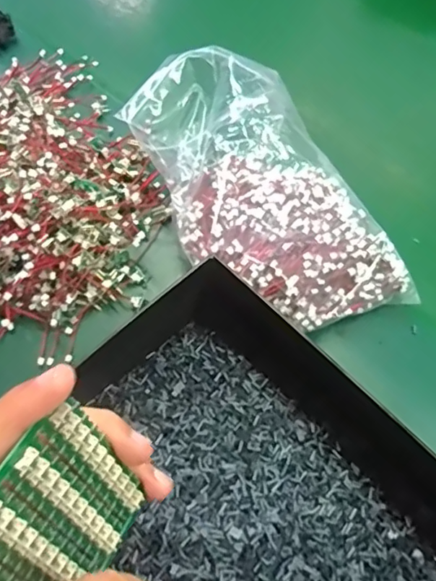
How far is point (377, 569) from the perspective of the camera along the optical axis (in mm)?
289

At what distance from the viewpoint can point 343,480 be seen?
1.006 feet

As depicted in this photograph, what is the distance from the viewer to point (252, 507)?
0.937ft

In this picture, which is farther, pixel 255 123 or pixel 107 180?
pixel 107 180

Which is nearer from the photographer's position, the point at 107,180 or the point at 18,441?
the point at 18,441

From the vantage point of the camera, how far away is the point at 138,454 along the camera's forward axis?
22.6cm

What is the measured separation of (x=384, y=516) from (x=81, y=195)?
0.934ft

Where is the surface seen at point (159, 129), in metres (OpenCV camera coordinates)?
(-0.043, -0.119, 0.398)

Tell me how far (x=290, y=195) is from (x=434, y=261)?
66.2cm

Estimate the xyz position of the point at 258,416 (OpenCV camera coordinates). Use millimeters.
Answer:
(23, 72, 319)

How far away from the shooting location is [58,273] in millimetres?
391

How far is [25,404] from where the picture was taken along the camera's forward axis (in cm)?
18.4

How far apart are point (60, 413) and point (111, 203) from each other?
0.239m

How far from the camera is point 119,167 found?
43.8cm

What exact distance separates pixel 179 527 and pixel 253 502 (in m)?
0.039

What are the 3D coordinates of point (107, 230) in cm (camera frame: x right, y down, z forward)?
(-8.2, -4.5, 40.6)

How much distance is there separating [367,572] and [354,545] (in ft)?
0.045

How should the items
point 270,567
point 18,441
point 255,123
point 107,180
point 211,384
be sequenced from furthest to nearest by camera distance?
point 107,180 > point 255,123 > point 211,384 > point 270,567 > point 18,441

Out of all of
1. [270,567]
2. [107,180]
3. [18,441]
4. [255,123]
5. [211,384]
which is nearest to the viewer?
[18,441]

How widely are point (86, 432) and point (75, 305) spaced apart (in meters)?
0.203

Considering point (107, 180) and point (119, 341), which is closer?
point (119, 341)

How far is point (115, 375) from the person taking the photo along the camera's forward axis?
1.090 feet

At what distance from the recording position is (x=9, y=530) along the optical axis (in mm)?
185
